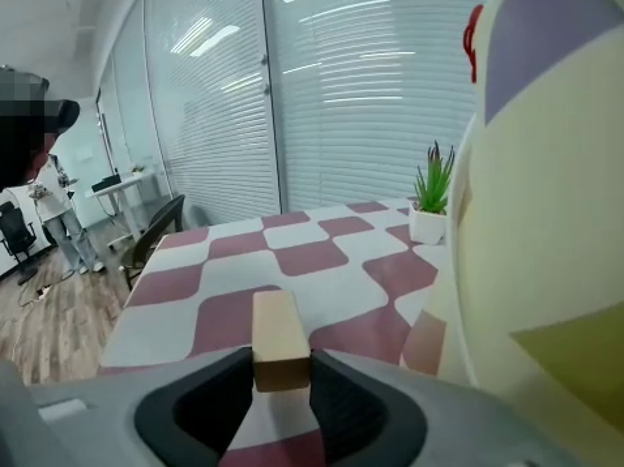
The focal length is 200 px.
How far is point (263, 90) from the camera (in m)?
0.557
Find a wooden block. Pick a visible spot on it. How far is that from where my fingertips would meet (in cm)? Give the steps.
Where the fingertips would meet: at (274, 348), depth ~ 10.7 cm
Wooden block: at (278, 338), depth ~ 11.6 cm
Ahead = object depth - fingertip depth = 11.6 - 10.7 = 0.9 cm
Right of the fingertips ~ 0.2 cm
Down from the fingertips ~ -0.2 cm
Distance = sqrt(ahead**2 + right**2 + down**2) = sqrt(0.9**2 + 0.2**2 + (-0.2)**2) = 0.9 cm
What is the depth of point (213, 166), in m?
0.934
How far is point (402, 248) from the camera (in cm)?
24.3
